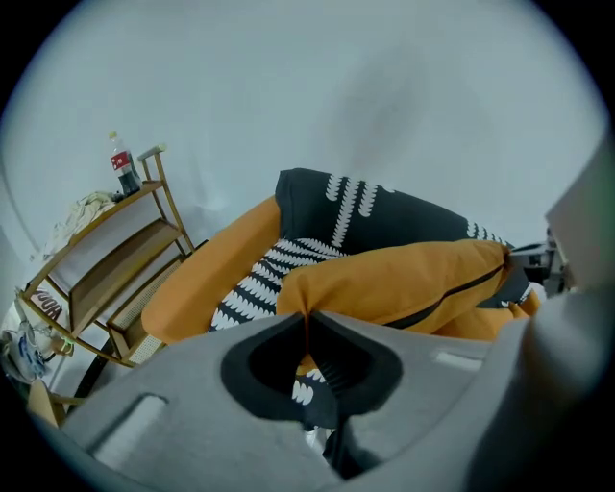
Could you estimate how far the point at 209,252 is from the camera? A rough figure will do.
Roughly 34cm

Which is more close to camera, the point at 193,281 or the point at 251,154?
The point at 193,281

What's the depth to the point at 287,245? A rough figure will do.
Roughly 59cm

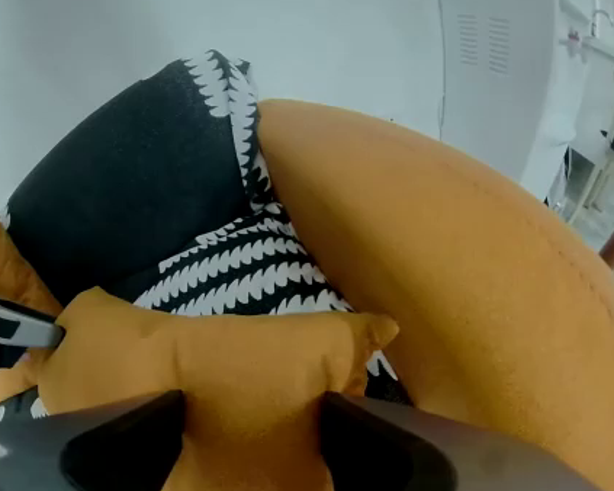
Could you estimate how far the point at 127,279 is from the camera? A rough figure will do.
Roughly 31cm

Which is more close to camera, the point at 269,193 or the point at 427,192?
The point at 427,192

What's the depth to the point at 208,156? A rough figure will do.
Roughly 30cm

